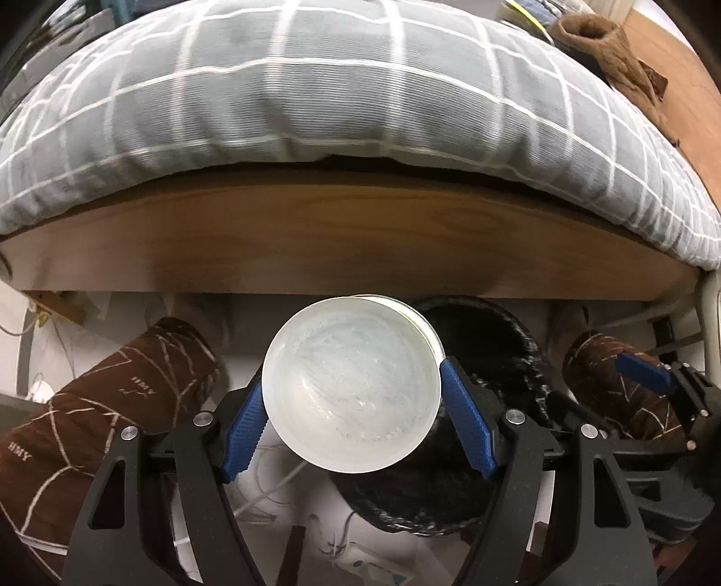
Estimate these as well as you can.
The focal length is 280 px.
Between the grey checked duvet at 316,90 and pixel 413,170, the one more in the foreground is the grey checked duvet at 316,90.
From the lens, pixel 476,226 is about 7.4 in away.
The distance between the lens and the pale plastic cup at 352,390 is 3.9 in.
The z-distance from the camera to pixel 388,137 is 3.9 in.
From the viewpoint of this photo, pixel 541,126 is 3.7 in away.
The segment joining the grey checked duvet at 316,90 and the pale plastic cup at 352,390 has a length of 4.6 in.
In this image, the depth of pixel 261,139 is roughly 3.9 in.
